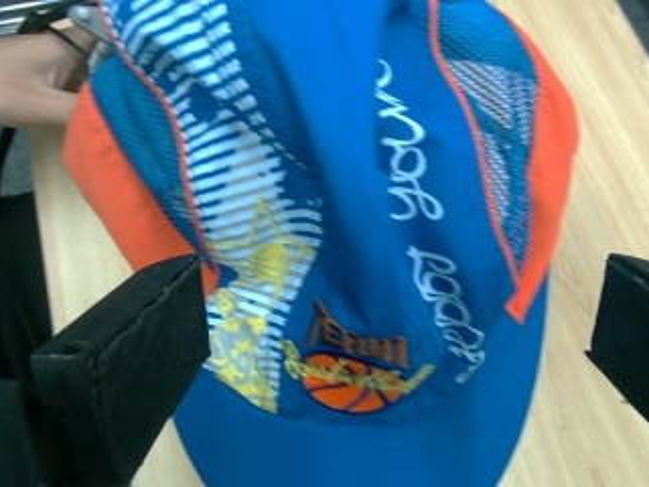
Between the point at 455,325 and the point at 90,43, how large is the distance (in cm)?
30.2

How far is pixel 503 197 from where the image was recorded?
0.414ft

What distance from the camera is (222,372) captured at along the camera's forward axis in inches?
6.21

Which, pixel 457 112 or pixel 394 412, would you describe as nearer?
pixel 457 112

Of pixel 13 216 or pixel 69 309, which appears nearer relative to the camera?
pixel 69 309

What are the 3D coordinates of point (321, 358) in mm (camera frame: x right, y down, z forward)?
(-1, 32, 125)

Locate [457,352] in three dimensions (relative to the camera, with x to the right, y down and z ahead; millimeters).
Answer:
(43, 35, 139)

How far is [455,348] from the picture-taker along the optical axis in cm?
13.9

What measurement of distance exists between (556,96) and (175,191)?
13.4cm

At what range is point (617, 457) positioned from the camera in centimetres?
32.0

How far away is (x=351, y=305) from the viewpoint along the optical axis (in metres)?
0.115

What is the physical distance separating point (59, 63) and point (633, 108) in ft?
1.634

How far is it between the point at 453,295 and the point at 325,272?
0.129ft

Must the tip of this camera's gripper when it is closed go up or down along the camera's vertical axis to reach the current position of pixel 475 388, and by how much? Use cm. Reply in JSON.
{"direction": "down", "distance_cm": 4.9}

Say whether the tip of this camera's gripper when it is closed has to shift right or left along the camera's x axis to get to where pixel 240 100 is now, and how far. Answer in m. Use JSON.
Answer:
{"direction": "left", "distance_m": 0.041}

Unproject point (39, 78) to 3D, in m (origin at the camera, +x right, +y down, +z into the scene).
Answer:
(-0.181, -0.106, 0.296)

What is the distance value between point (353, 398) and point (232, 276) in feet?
0.182

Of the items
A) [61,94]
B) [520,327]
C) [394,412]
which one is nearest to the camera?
[394,412]

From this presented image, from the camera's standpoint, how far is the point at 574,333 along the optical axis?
0.348 m

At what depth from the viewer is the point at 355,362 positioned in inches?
4.72

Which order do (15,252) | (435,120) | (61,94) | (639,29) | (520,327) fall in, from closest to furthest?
(435,120)
(520,327)
(61,94)
(15,252)
(639,29)

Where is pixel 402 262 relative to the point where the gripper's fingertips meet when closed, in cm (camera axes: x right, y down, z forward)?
(0.3, -0.1, 1.0)

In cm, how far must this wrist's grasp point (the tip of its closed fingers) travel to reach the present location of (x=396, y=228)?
1.5

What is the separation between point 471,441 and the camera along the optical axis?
0.169 metres

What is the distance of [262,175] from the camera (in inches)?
5.07

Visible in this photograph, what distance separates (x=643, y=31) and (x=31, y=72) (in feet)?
5.104

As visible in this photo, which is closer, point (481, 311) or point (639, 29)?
point (481, 311)
